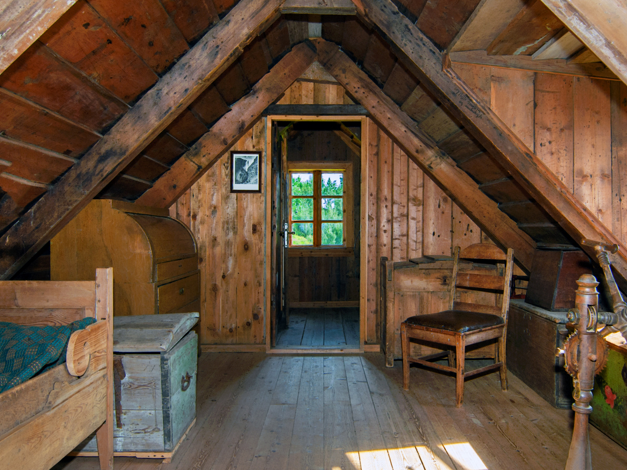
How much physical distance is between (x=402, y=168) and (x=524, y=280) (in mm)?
1296

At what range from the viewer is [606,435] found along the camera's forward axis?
6.32 ft

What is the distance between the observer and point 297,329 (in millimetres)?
4149

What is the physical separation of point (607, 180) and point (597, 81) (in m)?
0.51

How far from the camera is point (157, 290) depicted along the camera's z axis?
2.44 m

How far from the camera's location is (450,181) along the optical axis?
294 cm

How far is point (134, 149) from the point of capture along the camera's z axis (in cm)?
219

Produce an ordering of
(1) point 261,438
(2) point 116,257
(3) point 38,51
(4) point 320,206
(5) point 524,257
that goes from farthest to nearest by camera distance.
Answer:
1. (4) point 320,206
2. (5) point 524,257
3. (2) point 116,257
4. (1) point 261,438
5. (3) point 38,51

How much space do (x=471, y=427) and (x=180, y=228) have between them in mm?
2363

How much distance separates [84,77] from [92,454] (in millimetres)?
1646

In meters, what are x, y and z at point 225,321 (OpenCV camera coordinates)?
(-0.74, 0.73, 3.34)

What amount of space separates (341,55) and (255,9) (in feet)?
3.69

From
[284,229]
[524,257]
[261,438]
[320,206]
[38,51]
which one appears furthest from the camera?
[320,206]

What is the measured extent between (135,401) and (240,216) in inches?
73.7

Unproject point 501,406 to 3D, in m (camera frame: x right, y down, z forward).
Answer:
(1.07, 0.98, 2.25)

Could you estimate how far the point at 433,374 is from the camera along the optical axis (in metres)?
2.80

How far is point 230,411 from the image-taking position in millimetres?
2208

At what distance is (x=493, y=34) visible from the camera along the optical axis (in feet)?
6.14

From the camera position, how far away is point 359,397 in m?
2.39

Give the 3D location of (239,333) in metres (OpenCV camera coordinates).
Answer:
(-0.62, 0.83, 3.35)

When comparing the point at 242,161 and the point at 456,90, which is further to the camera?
the point at 242,161

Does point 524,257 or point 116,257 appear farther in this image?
point 524,257

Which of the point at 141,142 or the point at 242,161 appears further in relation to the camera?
the point at 242,161
